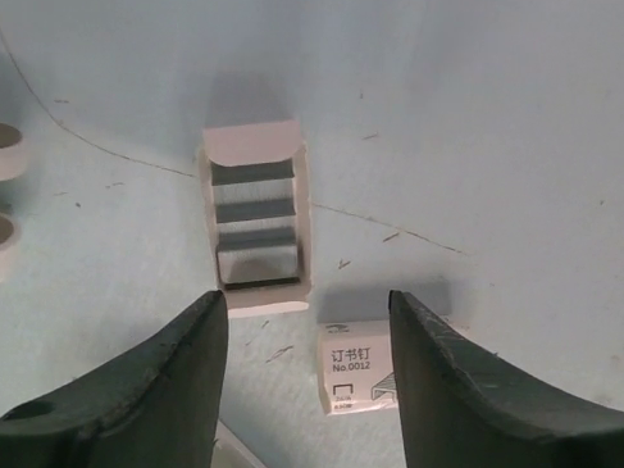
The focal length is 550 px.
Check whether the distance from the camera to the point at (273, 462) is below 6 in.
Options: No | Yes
No

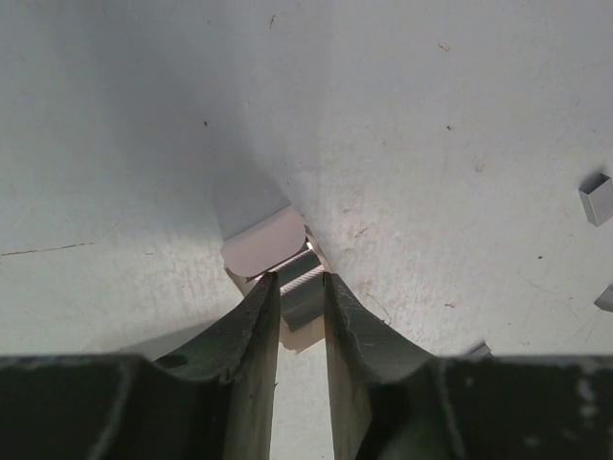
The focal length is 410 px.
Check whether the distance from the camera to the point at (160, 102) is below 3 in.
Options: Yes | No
No

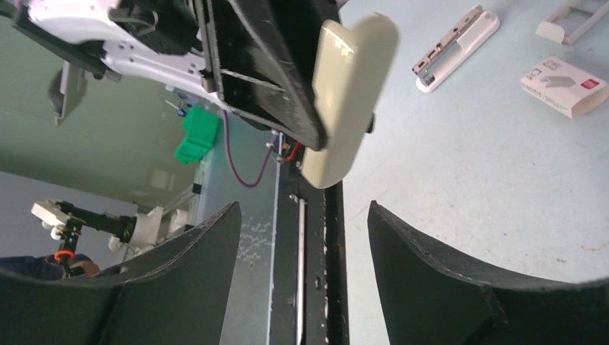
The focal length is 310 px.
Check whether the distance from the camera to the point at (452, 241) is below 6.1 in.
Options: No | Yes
No

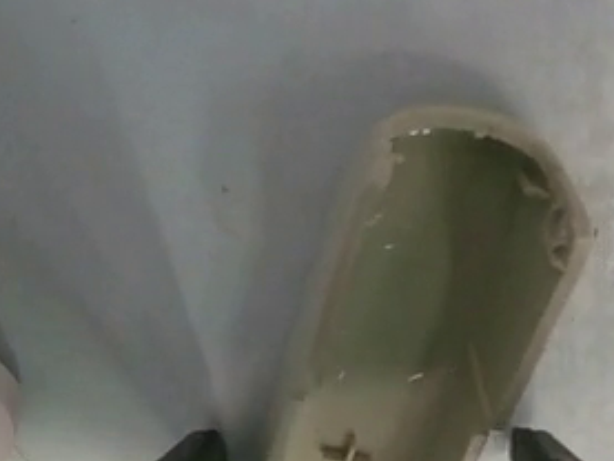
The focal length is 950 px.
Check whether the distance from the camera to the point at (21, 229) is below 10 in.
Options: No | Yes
Yes

